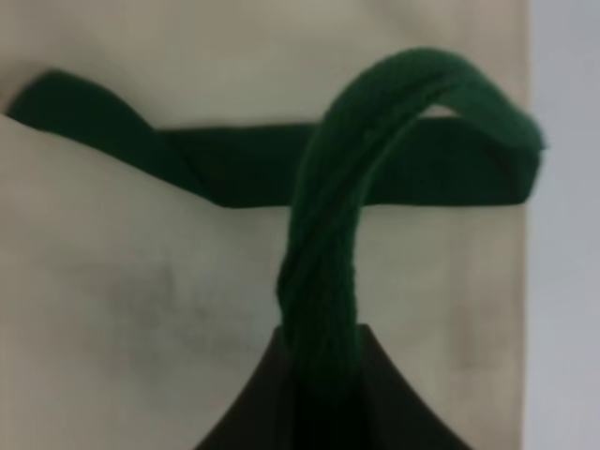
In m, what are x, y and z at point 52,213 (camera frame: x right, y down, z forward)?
(-0.118, -0.007, 0.268)

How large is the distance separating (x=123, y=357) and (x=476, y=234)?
19.3cm

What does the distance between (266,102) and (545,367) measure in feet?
0.714

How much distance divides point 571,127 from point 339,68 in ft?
0.458

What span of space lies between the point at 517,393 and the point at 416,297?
8.4 centimetres

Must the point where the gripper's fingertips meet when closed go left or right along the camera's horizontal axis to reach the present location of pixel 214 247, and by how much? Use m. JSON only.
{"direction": "left", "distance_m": 0.048}

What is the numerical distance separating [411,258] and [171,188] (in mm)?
129

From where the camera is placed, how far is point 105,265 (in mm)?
273

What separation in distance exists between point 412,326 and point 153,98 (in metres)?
0.177

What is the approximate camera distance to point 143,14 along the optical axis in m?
0.273

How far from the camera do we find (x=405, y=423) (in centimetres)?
8.4

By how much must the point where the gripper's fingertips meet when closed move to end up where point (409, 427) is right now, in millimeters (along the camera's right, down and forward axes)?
(12, -1, -41)

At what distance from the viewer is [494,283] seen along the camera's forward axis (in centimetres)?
31.5

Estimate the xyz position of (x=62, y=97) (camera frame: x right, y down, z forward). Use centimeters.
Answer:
(-11.3, -6.1, 26.7)

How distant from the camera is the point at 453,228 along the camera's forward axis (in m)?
0.305

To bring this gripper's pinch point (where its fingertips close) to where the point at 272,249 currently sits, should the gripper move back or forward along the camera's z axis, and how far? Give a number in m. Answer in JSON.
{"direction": "forward", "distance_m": 0.163}

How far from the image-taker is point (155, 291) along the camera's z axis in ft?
0.911

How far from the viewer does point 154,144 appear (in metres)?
0.273

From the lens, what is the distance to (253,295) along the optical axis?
28.7cm

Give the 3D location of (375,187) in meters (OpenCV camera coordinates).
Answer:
(0.036, -0.021, 0.293)

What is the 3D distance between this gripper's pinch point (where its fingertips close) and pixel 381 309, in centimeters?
18.2

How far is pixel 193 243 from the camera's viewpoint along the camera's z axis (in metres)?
0.280
